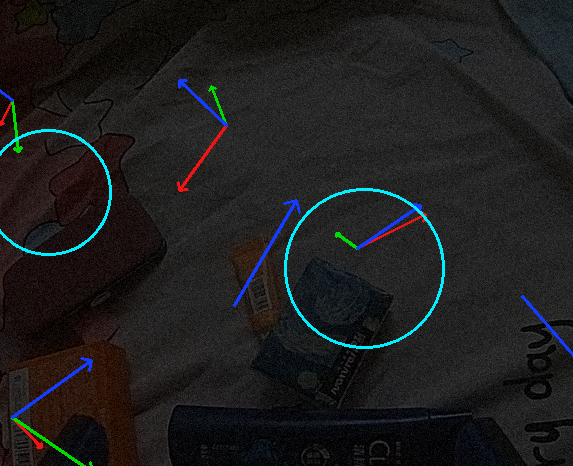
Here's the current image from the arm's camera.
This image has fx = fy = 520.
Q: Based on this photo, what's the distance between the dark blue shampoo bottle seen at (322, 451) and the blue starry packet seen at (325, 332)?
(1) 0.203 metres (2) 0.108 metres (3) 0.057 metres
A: 3
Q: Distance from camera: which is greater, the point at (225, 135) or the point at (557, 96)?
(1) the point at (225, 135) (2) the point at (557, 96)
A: 1
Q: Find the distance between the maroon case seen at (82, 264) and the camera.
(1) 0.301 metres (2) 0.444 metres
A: 1
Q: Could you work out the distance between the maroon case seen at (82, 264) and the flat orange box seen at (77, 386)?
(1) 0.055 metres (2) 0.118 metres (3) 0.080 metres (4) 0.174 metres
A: 3
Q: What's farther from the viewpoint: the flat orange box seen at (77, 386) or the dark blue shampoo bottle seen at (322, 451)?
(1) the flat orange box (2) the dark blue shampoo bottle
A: 1
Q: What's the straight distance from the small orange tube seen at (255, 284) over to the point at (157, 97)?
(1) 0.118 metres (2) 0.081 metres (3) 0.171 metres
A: 3
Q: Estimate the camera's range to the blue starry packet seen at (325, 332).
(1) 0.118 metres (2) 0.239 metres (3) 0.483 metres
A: 2
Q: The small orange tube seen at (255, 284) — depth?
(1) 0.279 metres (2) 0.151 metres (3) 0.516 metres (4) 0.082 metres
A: 1
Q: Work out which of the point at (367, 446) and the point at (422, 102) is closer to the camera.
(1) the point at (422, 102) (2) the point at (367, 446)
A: 2
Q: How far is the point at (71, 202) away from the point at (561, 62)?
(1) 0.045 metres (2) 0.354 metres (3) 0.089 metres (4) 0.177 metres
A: 2
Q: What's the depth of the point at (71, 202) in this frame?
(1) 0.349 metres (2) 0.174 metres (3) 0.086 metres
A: 1
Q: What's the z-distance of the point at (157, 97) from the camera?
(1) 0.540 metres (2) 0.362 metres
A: 2
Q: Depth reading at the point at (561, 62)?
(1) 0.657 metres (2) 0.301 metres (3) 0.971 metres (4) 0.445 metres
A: 2
